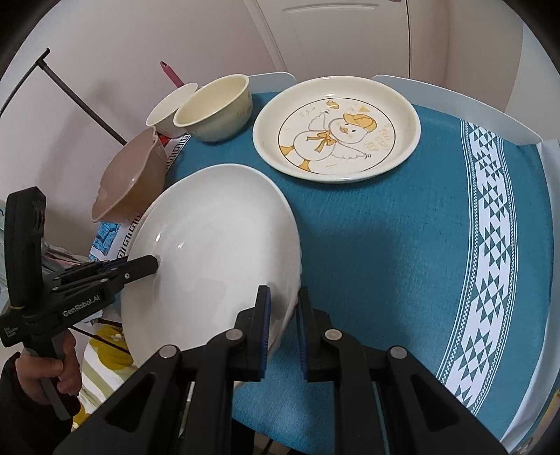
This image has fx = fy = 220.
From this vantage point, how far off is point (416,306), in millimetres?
140
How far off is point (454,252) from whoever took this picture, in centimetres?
13.9
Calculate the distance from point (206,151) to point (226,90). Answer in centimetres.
10.1
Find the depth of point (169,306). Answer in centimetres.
16.0
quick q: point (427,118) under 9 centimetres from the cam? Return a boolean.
false
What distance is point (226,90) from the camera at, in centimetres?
25.9
